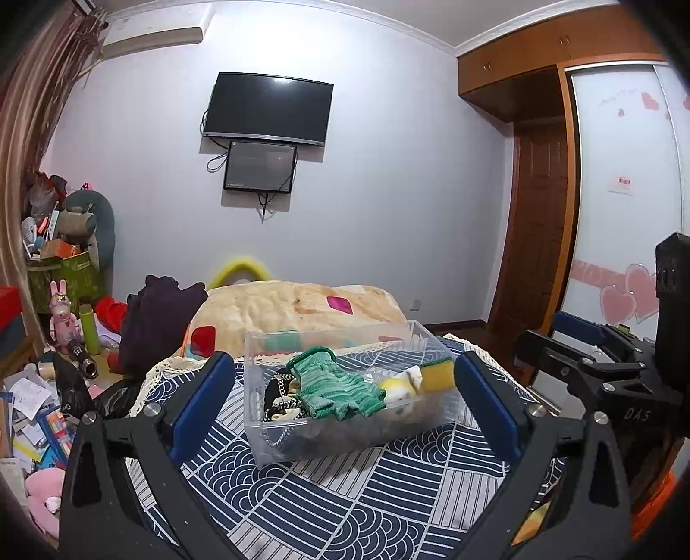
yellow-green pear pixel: Not visible.
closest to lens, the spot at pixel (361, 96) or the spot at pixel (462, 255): spot at pixel (361, 96)
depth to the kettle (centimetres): Not visible.
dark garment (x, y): (159, 318)
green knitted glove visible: Yes.
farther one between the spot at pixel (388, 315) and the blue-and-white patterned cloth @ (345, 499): spot at pixel (388, 315)
